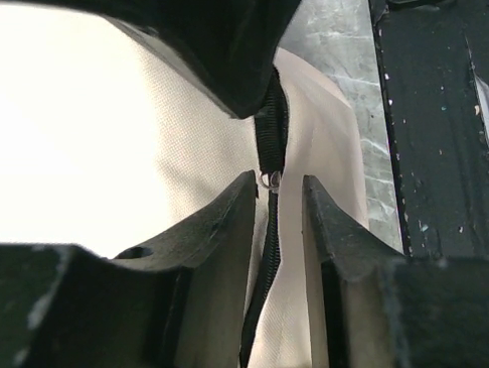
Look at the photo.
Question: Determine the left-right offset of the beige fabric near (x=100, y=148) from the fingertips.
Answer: Looks like 7.5 cm to the left.

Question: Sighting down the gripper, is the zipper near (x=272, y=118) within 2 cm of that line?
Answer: yes

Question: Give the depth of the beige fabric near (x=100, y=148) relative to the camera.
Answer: I'd say 16.2 cm.

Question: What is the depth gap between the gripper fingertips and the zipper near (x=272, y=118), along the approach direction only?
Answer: 2.6 cm more.

